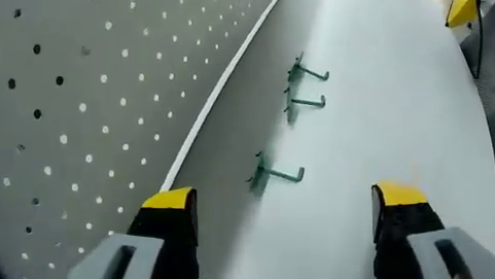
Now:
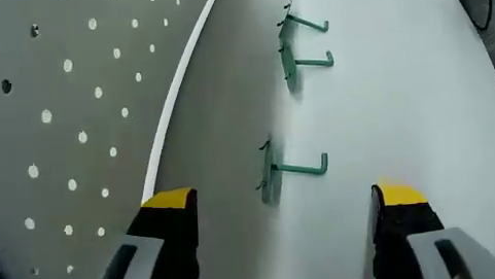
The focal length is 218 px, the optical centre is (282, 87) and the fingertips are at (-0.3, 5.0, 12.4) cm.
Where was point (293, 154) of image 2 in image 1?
[279, 164]
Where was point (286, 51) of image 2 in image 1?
[288, 93]
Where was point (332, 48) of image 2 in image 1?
[327, 93]
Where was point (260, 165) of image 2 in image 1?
[254, 166]
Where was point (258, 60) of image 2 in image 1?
[269, 95]
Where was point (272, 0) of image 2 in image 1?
[288, 53]
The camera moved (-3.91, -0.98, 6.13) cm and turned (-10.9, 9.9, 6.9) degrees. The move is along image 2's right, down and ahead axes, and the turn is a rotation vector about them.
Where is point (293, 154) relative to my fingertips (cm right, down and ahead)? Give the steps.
Match in image 1: (279, 164)
Lens distortion: small
Without the rotation = (279, 164) rotated by (10.9, -9.9, -6.9) degrees = (248, 123)
Parallax in x = 248 − 293 = -45 px
Pixels from centre = 248 − 282 = -34 px
Depth = (focal length × move right − pixels from centre × move ahead) ÷ parallax = (218 × (-3.91) − (-34) × 6.13) ÷ (-45) = (-852.38 − (-208.42)) ÷ (-45) = -643.96 ÷ (-45) = 14.3 cm
Right of the camera = (x − centre x) × depth ÷ focal length = (293 − 282) × 14.3 ÷ 218 = 0.7 cm
Down from the camera = (y − centre y) × depth ÷ focal length = (154 − 87) × 14.3 ÷ 218 = 4.4 cm
Offset = (right, down, depth) − fingertips = (0.7, 4.4, 14.3) − (-0.3, 5.0, 12.4) = (1.0, -0.6, 1.9) cm
Between the fingers? no
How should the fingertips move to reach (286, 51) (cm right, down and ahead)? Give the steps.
Match in image 1: (288, 93)
Lens distortion: small
Without the rotation = (288, 93) rotated by (10.9, -9.9, -6.9) degrees = (248, 53)
Parallax in x = 248 − 286 = -38 px
Pixels from centre = 248 − 282 = -34 px
Depth = (focal length × move right − pixels from centre × move ahead) ÷ parallax = (218 × (-3.91) − (-34) × 6.13) ÷ (-38) = (-852.38 − (-208.42)) ÷ (-38) = -643.96 ÷ (-38) = 16.9 cm
Right of the camera = (x − centre x) × depth ÷ focal length = (286 − 282) × 16.9 ÷ 218 = 0.3 cm
Down from the camera = (y − centre y) × depth ÷ focal length = (51 − 87) × 16.9 ÷ 218 = -2.8 cm
Offset = (right, down, depth) − fingertips = (0.3, -2.8, 16.9) − (-0.3, 5.0, 12.4) = (0.6, -7.8, 4.5) cm
Between the fingers? no
